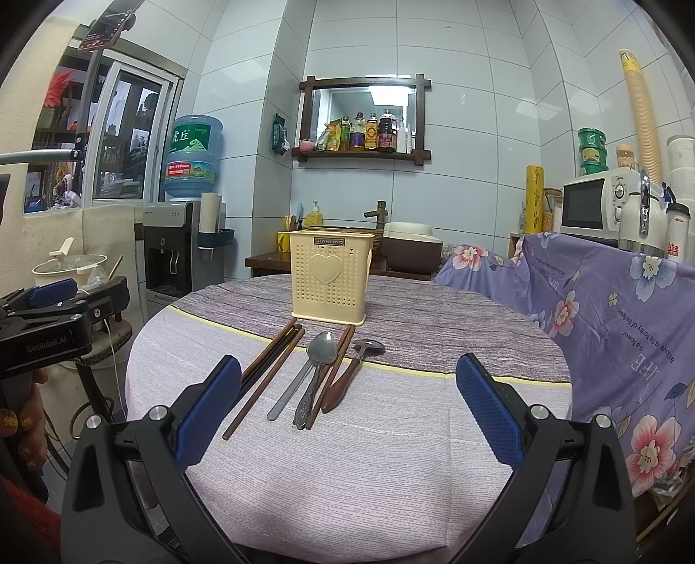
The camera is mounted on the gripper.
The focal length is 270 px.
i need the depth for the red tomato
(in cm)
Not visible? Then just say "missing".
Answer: missing
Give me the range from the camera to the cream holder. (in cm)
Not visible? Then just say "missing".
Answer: 44.5
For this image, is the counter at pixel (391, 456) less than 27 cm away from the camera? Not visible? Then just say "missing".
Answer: Yes
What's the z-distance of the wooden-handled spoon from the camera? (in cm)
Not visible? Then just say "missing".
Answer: 29.9
